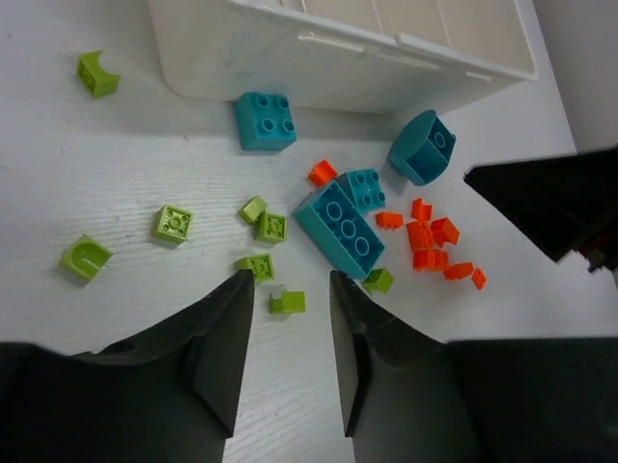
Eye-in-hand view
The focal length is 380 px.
Operator: When carrying the blue square brick at pixel (265, 121) past obstacles, does the arm need less clearance than with the lime-green brick at pixel (87, 256)?
Robot: no
Operator: Which side of the lime-green brick at pixel (87, 256) would I tap, left or right as seen in the image, to move it farther from the blue square brick at pixel (265, 121)?
Robot: right
Operator: Which would you need a bigger bag to carry, the blue square brick at pixel (265, 121) or the lime-green brick at pixel (87, 256)?
Robot: the blue square brick
Operator: Which appears later when sweeping across the photo from right to left, the orange lego at pixel (323, 173) or the lime-green brick at pixel (87, 256)?
Robot: the lime-green brick
